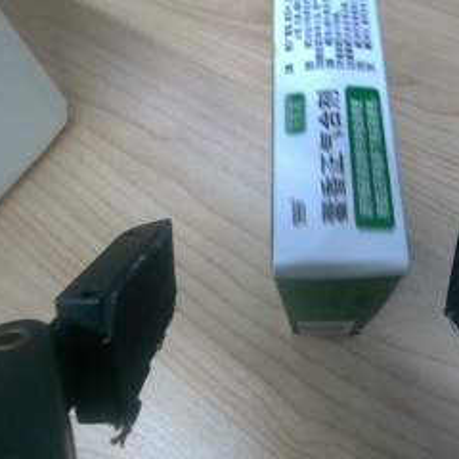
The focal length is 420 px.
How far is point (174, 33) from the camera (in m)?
0.234
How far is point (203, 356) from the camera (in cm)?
16.8
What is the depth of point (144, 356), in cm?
8.2
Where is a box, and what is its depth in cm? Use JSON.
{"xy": [335, 144], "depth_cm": 9.3}
